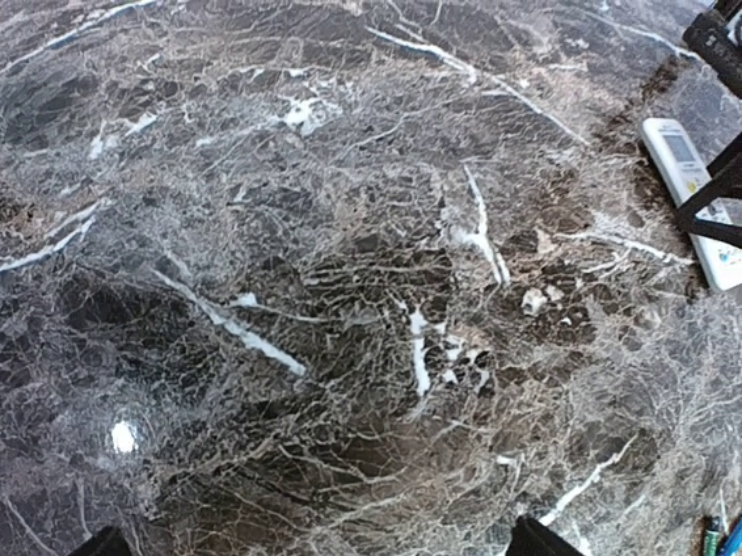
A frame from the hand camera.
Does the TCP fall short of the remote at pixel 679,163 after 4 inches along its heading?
yes

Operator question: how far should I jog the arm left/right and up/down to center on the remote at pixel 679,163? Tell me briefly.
9.9 inches right and 3.6 inches up, roughly.

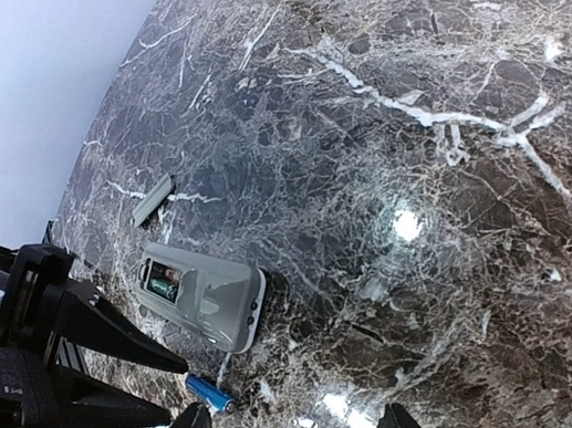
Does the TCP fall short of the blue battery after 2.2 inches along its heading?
yes

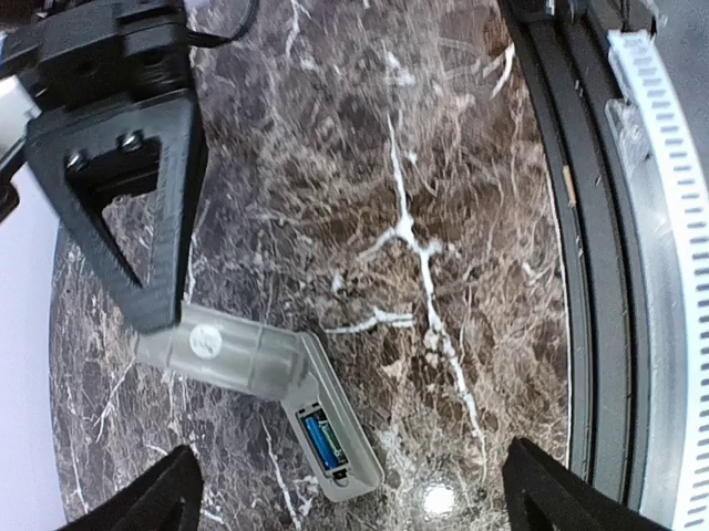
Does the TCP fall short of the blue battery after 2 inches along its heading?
yes

